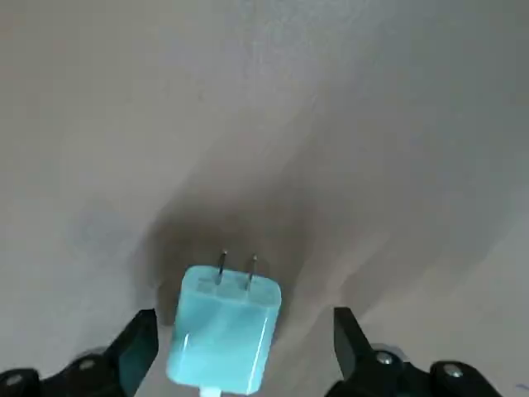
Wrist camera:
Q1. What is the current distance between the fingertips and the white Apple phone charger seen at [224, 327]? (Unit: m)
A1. 0.031 metres.

